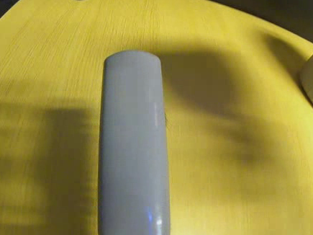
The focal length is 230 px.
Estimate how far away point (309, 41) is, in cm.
54.1
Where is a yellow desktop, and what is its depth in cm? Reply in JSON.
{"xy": [15, 99], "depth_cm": 26.5}
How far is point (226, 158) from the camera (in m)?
0.279
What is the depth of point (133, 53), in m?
0.128
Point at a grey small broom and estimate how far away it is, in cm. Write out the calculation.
Pixel: (134, 157)
Edges: (98, 226), (170, 226)
Span in pixels = 170 - 98 = 72 px
Physical span ≈ 3.4 cm
Depth = focal length × physical span / span in pixels = 230 × 3.4 / 72 = 10.9 cm
